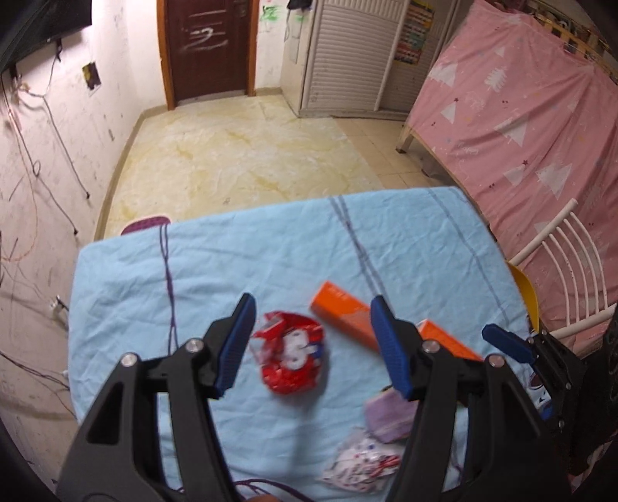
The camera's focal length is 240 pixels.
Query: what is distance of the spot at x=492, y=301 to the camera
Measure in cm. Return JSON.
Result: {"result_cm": 24.1}
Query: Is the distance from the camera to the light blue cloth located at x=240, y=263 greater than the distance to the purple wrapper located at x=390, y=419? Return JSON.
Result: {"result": true}
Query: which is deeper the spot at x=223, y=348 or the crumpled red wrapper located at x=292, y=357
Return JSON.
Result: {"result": "crumpled red wrapper located at x=292, y=357"}
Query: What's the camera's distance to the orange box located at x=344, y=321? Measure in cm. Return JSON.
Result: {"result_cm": 18.7}
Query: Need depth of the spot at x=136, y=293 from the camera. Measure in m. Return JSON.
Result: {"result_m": 0.184}
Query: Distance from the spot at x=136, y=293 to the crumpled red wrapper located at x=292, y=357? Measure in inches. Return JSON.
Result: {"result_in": 6.5}
